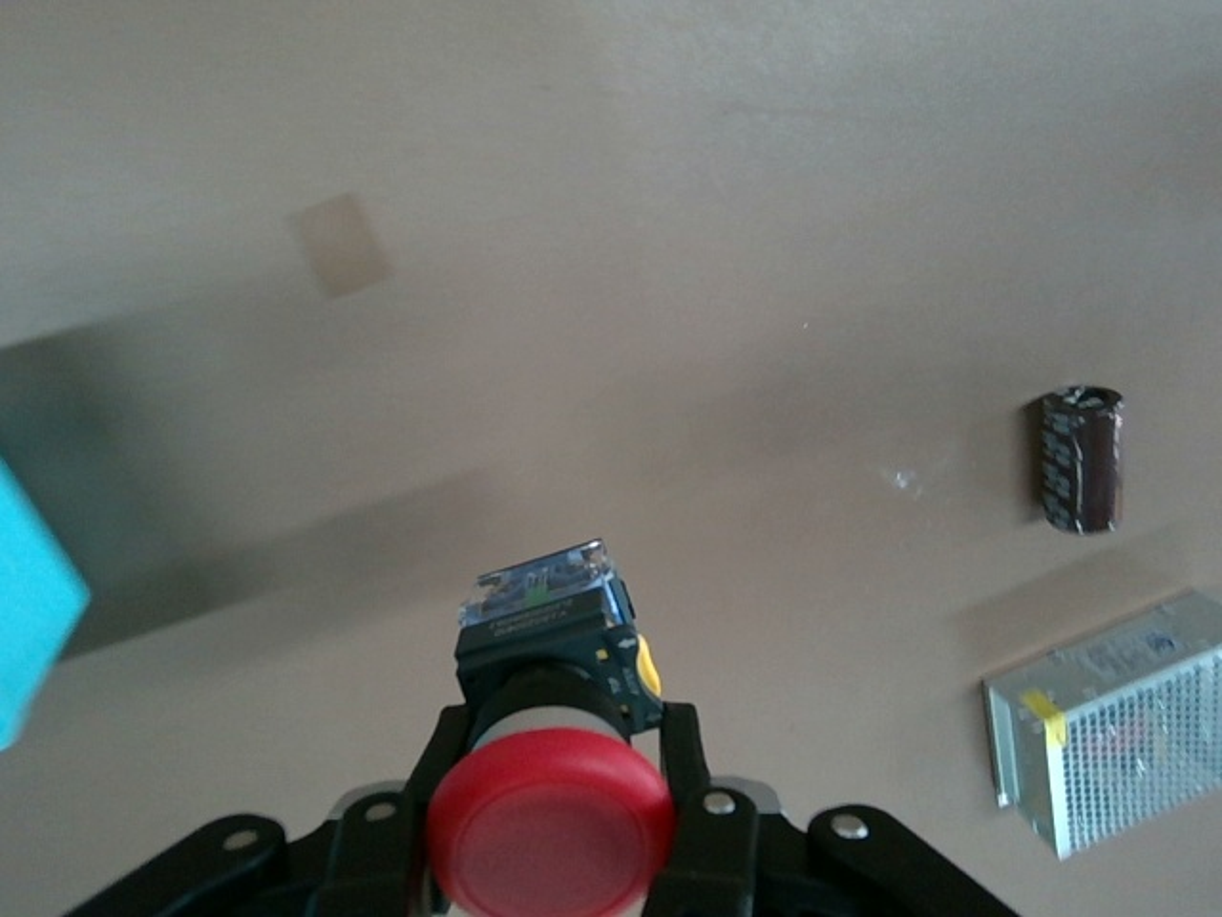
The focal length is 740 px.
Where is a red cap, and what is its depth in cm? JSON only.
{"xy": [554, 820], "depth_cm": 11.0}
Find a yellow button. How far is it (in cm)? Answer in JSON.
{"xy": [646, 669], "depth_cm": 15.3}
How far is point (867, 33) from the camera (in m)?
0.256
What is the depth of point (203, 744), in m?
0.300
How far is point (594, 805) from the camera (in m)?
0.110
